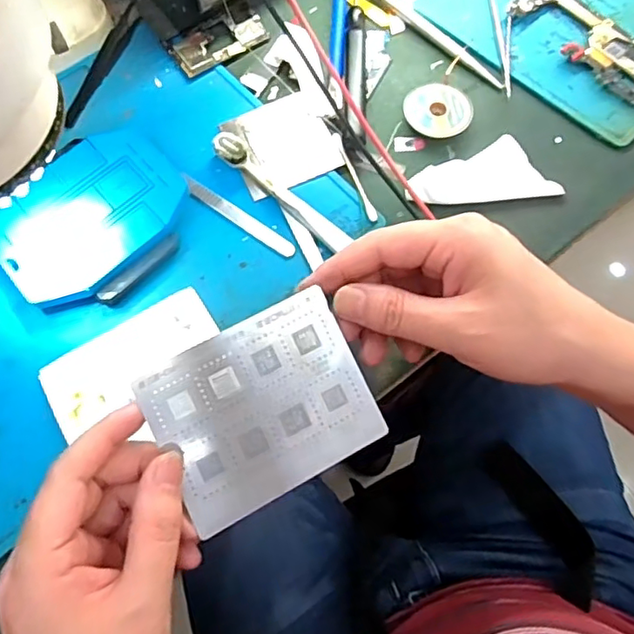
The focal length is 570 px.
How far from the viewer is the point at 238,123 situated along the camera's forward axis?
15.03 inches

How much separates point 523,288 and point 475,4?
0.925 ft

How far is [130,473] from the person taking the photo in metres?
0.269

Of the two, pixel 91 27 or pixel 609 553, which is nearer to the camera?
pixel 91 27

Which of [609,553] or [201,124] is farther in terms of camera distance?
[609,553]

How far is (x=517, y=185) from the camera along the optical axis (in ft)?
1.223

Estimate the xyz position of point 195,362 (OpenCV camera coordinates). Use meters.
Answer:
(-0.058, 0.019, 0.270)

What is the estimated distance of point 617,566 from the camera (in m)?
0.520

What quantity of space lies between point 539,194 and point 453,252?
0.149m

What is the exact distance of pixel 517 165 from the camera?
1.231ft

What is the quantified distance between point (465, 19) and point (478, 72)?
5.5 cm

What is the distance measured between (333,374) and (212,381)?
0.059m

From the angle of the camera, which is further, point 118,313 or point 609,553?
point 609,553

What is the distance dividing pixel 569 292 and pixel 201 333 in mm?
199

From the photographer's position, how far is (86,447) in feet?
0.825

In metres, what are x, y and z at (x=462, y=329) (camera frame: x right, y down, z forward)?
(0.063, 0.003, 0.254)

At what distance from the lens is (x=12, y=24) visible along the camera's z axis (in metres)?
0.159

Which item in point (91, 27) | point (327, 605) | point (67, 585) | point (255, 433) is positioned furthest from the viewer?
point (327, 605)

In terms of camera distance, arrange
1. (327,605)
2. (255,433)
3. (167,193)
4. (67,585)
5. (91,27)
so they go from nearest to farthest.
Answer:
(67,585), (255,433), (167,193), (91,27), (327,605)

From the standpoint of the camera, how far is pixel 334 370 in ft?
0.937

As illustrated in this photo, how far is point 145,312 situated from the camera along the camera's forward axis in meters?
0.342

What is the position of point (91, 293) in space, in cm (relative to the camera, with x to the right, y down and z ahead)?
(-13.5, -1.6, 32.9)

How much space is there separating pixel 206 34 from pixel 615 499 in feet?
1.764
